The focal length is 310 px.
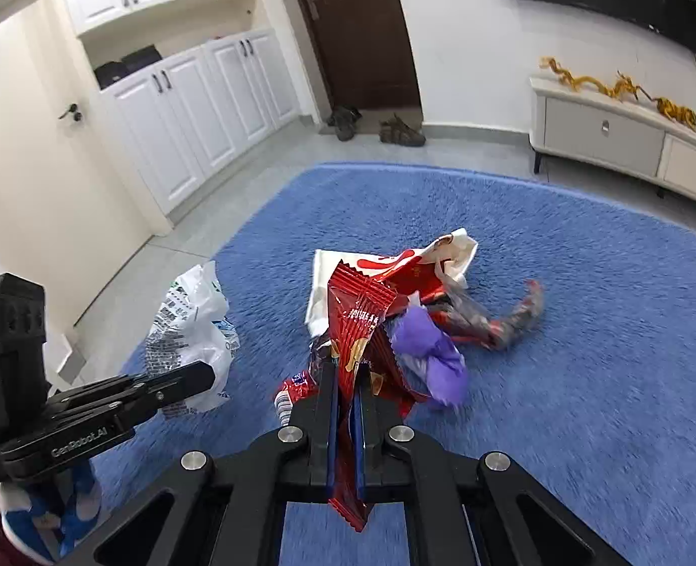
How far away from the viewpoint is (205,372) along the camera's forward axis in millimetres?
178

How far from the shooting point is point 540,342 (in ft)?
0.628

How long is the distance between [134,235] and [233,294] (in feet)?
5.609

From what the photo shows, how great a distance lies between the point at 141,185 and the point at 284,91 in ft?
4.551

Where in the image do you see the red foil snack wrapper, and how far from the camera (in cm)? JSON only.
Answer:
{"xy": [356, 354], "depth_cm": 10.8}

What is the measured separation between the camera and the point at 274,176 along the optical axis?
5.730ft

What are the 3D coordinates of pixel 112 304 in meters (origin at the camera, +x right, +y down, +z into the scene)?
(-1.247, 0.103, 1.294)

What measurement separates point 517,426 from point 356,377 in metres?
0.128

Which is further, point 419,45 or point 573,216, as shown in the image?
point 419,45

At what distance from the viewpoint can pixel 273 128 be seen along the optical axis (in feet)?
6.970

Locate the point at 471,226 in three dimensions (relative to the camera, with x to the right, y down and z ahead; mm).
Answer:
(124, -58, 292)

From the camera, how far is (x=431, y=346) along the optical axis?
18.0 cm

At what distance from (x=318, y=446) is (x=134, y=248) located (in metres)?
1.964

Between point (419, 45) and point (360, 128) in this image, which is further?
point (360, 128)

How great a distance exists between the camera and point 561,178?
1.091m

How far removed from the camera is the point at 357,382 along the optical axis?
4.11 inches

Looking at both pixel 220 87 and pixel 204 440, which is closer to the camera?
pixel 204 440

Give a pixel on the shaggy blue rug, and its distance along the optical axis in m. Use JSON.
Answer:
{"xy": [590, 354], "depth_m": 0.171}

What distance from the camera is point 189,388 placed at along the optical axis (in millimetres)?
166
